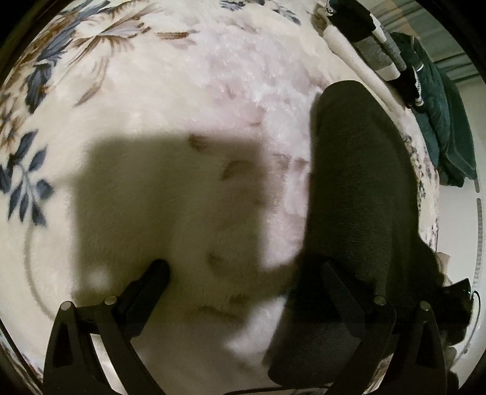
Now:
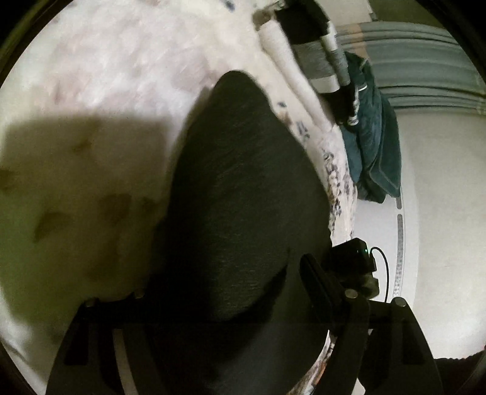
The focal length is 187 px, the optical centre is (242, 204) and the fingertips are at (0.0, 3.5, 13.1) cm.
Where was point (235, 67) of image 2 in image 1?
[325, 72]
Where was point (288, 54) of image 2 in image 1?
[352, 52]
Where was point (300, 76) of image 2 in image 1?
[368, 69]
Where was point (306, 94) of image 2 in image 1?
[376, 84]
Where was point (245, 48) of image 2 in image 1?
[323, 54]
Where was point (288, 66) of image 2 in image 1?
[355, 62]
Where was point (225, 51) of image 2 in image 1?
[313, 60]
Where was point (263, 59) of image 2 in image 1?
[338, 61]
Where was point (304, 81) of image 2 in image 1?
[372, 73]
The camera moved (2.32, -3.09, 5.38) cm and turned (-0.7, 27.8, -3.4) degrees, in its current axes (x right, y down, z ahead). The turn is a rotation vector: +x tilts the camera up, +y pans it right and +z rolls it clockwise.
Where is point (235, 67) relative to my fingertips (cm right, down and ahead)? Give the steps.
Same point in image 1: (325, 72)
Lens distortion: too large to triangulate
Depth by eye ≈ 12.9 cm
Right of the camera ≈ -0.6 cm
Down from the camera ≈ -11.7 cm
Offset = (right, down, depth) - fingertips = (-0.6, -11.7, 12.9) - (0.0, 3.5, 13.1) = (-0.6, -15.2, -0.2) cm
Between the fingers? no
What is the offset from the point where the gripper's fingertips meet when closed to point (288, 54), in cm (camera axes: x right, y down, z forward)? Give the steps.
Same point in image 1: (352, 52)
Lens distortion: too large to triangulate
Depth by eye ≈ 19.6 cm
Right of the camera ≈ 6.6 cm
Down from the camera ≈ -21.4 cm
Offset = (right, down, depth) - fingertips = (6.6, -21.4, 19.6) - (0.0, 3.5, 13.1) = (6.6, -24.9, 6.5) cm
Between the fingers? no
